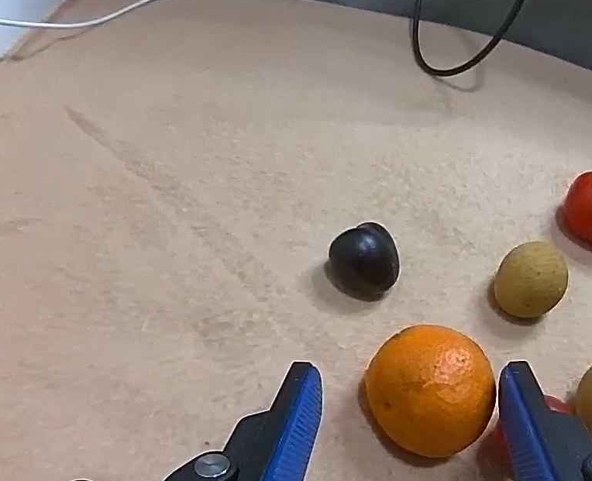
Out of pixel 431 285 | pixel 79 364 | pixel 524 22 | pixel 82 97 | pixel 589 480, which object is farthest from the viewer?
pixel 524 22

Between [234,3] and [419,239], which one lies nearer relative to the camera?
[419,239]

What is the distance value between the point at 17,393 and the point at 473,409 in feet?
0.442

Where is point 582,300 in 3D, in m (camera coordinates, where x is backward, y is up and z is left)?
(-0.156, -0.023, -0.107)

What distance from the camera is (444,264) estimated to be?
0.163 metres

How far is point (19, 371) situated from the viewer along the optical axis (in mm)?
131

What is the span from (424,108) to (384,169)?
0.162 feet

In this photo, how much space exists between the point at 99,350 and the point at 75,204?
62 mm

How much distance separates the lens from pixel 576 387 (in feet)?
0.442

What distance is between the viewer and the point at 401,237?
16.9 cm

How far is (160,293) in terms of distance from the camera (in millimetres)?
151

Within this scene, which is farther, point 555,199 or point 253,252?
point 555,199

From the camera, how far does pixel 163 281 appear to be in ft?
0.504

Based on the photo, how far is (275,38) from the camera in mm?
244

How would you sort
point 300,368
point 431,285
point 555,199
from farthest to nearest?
point 555,199 → point 431,285 → point 300,368

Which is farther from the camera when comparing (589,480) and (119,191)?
(119,191)

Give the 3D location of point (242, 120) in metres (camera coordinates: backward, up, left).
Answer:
(-0.202, 0.051, 0.024)

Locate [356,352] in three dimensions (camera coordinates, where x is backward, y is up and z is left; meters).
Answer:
(-0.143, -0.034, -0.018)

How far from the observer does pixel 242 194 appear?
17.7 cm

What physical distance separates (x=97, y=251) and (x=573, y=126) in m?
0.234

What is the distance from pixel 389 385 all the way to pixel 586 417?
2.64 inches

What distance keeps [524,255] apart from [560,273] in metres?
0.014

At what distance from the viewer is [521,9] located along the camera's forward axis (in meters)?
0.249
